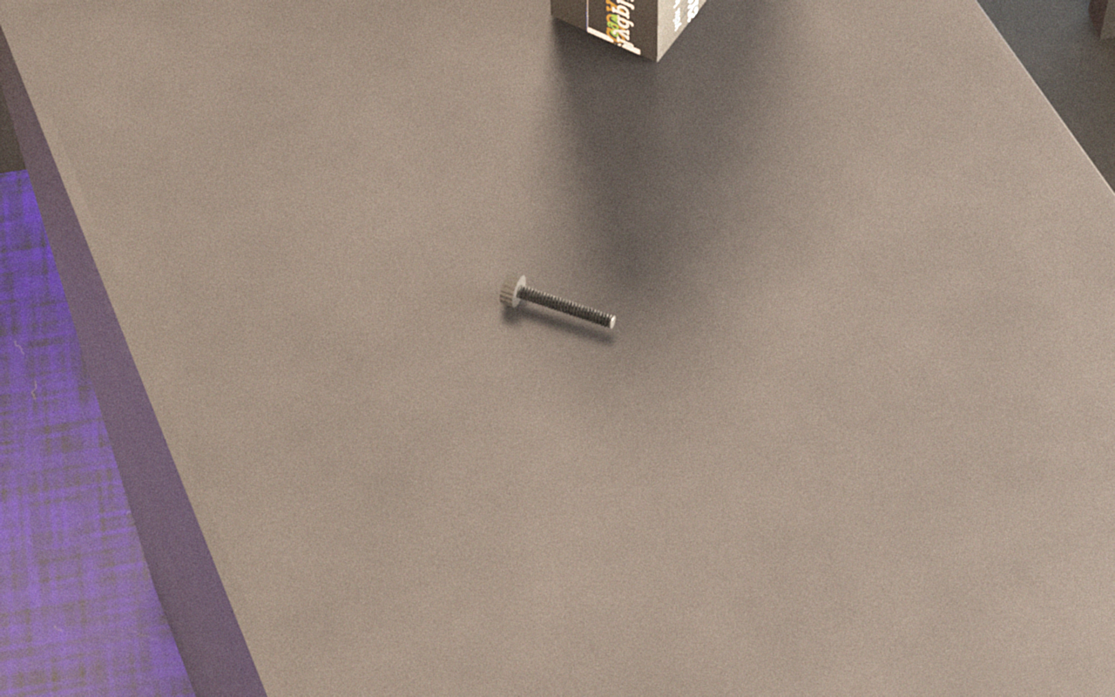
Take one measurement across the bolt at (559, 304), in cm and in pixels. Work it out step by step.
Real size ~ 3.3 cm
Edge pixels: (502, 285), (613, 323)
Apparent size = sqrt((613 - 502)**2 + (323 - 285)**2) = 117 px
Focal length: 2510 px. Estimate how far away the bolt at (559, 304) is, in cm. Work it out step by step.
Distance = focal length * real size / apparent size = 2510 * 3.3 / 117 = 70.8 cm
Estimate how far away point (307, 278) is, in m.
0.71
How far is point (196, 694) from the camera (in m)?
1.17
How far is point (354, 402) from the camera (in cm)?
69.0
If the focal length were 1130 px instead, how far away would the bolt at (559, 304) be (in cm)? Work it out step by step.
Distance = focal length * real size / apparent size = 1130 * 3.3 / 117 = 31.9 cm
